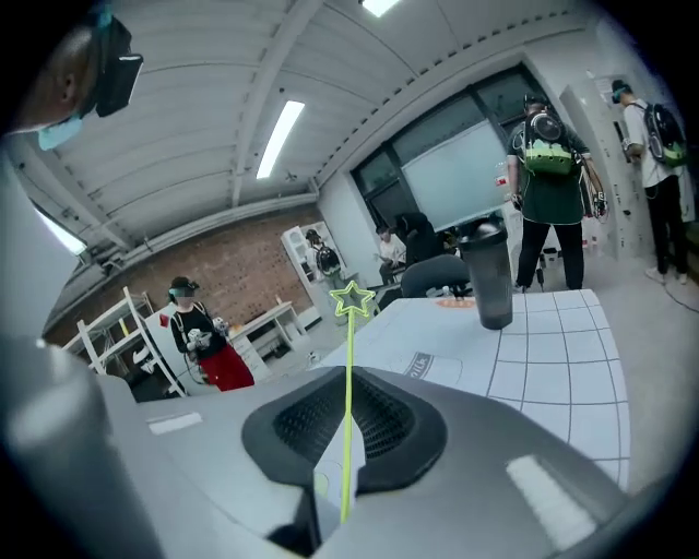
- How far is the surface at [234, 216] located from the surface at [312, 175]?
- 187 cm.
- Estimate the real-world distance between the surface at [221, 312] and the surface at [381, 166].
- 395 cm.
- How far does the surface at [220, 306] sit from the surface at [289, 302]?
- 124 cm.
